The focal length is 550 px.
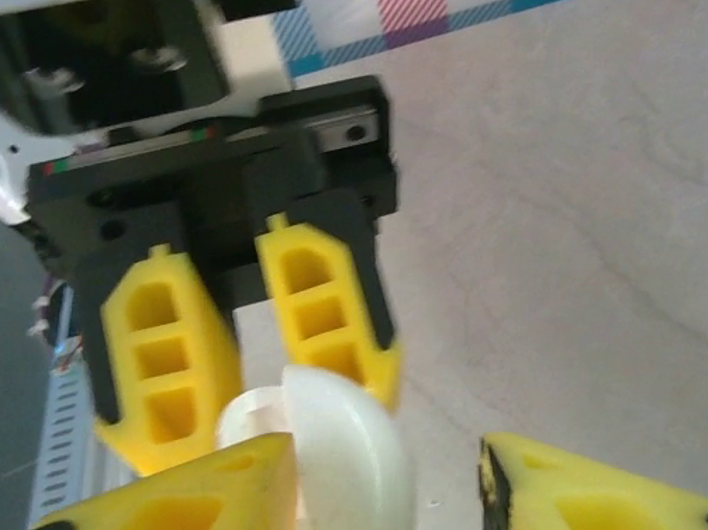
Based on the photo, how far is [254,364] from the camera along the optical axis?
1.520 feet

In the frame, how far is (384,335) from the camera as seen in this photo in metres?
0.122

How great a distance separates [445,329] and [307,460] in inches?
14.03

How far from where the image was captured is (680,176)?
47.7 centimetres

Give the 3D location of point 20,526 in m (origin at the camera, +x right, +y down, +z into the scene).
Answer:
(-0.250, 0.197, 0.428)

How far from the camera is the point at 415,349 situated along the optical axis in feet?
1.439

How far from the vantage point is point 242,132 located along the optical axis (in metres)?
0.141

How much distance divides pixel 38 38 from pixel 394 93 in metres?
0.569

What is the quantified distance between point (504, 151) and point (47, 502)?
0.494 metres

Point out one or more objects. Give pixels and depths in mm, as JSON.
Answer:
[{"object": "lid", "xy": [346, 477], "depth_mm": 93}]

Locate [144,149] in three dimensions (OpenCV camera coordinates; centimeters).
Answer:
(-5.2, -2.9, 13.8)

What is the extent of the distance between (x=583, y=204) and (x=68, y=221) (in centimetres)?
44.2

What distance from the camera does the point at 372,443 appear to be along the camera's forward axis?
9.3 cm

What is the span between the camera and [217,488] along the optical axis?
73 millimetres

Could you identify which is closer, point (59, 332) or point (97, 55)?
point (97, 55)

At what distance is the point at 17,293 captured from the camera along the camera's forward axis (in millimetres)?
569

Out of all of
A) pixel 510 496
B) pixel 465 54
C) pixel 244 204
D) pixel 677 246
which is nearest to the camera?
pixel 510 496

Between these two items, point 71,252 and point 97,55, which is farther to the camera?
point 71,252
